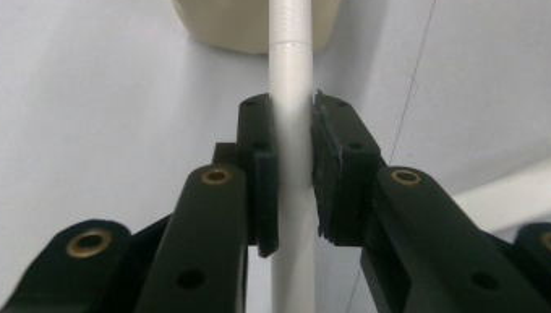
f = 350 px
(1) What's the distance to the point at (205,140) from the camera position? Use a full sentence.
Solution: Looking through the camera, the point at (205,140) is about 0.182 m away.
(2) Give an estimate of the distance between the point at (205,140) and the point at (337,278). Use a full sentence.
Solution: The segment joining the point at (205,140) and the point at (337,278) has a length of 0.094 m.
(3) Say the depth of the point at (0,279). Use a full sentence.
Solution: Seen from the camera, the point at (0,279) lies at a depth of 0.168 m.
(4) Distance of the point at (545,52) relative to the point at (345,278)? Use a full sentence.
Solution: From the point at (345,278) to the point at (545,52) it is 0.156 m.
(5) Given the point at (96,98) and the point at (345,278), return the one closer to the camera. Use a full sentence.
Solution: Between the point at (96,98) and the point at (345,278), the one closer to the camera is the point at (345,278).
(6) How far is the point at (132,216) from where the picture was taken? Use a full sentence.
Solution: Relative to the camera, the point at (132,216) sits at a depth of 0.173 m.
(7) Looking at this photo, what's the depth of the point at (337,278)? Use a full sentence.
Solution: The point at (337,278) sits 0.161 m from the camera.
